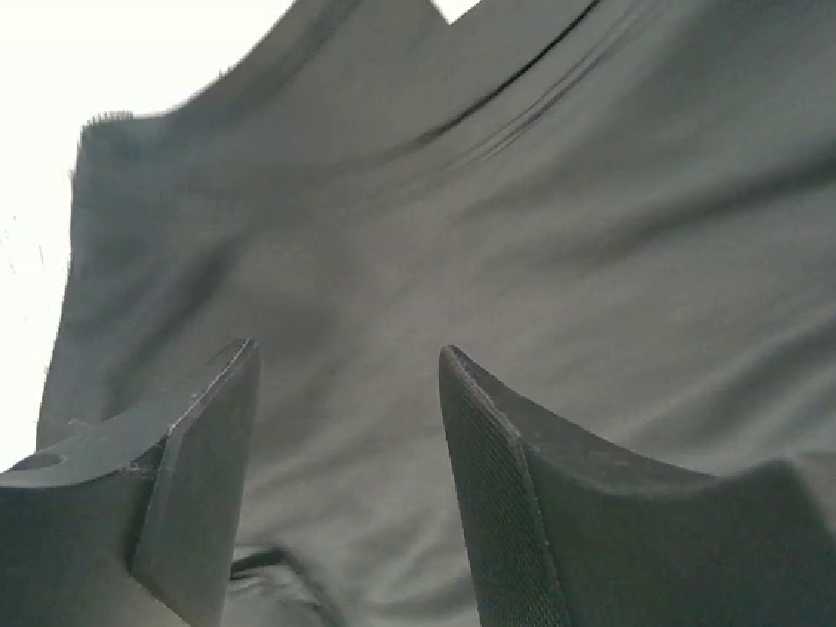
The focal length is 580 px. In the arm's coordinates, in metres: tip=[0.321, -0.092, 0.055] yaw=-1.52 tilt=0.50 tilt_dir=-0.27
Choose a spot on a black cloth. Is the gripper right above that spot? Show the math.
Black cloth: pixel (571, 184)
Going straight down, the gripper lands at: (325, 293)
Error right in the image ≈ 0.077 m
Error up in the image ≈ 0.033 m
Image right, in the arm's axes = (cos(yaw), sin(yaw)) = (cos(-1.52), sin(-1.52)) = (0.051, -0.999)
Image up, in the arm's axes = (-sin(yaw), cos(yaw)) = (0.999, 0.051)
Move = error right × image right + error up × image up = 0.077 × (0.051, -0.999) + 0.033 × (0.999, 0.051) = (0.037, -0.075) m
Target = tip + move = (0.321, -0.092) + (0.037, -0.075) = (0.358, -0.167) m
Length of the move = √(0.037² + (-0.075)²) = 0.084 m
Lined up (within 0.02 m)? 0.084 ≥ 0.02, so no
